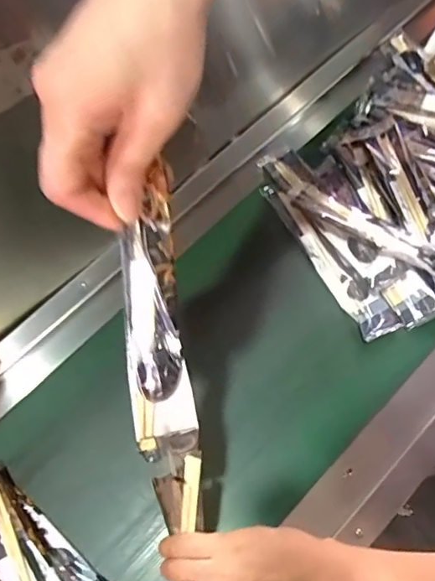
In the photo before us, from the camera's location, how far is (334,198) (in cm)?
64.9

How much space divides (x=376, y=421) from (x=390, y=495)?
0.274ft

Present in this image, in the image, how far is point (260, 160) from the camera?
0.706m

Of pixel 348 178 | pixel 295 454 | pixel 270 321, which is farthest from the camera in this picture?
pixel 348 178

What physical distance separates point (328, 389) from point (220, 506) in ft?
0.582

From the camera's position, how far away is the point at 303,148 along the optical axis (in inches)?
28.37

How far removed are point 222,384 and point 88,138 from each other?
34.1cm

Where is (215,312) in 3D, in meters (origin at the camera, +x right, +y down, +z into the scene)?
(-0.001, 0.030, 0.577)

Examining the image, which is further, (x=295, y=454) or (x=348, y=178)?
(x=348, y=178)

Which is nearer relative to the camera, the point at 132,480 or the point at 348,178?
the point at 132,480

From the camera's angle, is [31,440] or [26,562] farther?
[31,440]

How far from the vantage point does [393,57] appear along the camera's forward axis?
2.519 feet

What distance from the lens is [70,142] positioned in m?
0.251

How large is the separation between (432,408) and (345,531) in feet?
0.550

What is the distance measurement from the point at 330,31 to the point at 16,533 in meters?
0.790

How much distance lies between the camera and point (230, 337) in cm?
56.5

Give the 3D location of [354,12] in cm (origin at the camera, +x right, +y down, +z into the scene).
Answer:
(20.5, -39.6, 83.1)

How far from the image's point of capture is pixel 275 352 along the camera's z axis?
56.4 centimetres

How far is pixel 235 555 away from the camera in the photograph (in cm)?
37.6

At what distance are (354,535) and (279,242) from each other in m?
0.351

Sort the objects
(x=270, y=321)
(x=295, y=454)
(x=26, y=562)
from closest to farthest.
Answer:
(x=26, y=562)
(x=295, y=454)
(x=270, y=321)

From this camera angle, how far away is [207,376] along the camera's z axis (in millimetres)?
540

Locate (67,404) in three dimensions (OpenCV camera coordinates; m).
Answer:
(-0.166, 0.130, 0.551)
